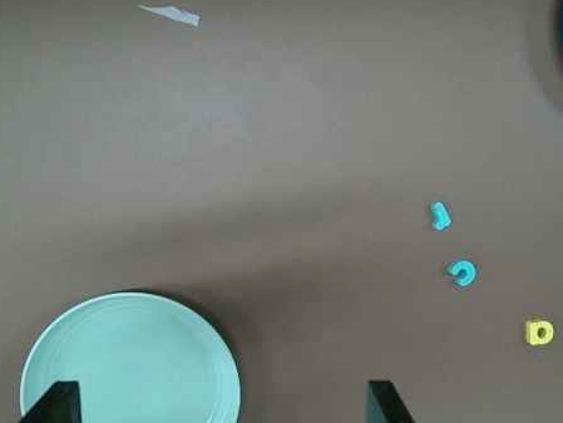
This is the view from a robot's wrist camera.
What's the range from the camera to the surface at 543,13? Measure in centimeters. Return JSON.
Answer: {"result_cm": 47.3}
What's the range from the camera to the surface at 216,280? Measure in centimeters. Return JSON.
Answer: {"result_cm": 46.2}
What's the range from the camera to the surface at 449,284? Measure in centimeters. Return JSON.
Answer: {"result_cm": 49.0}
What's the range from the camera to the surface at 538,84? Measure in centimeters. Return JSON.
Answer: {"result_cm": 48.0}
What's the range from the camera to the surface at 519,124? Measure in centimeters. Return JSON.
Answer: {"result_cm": 48.2}
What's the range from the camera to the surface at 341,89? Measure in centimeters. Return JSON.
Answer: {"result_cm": 45.8}
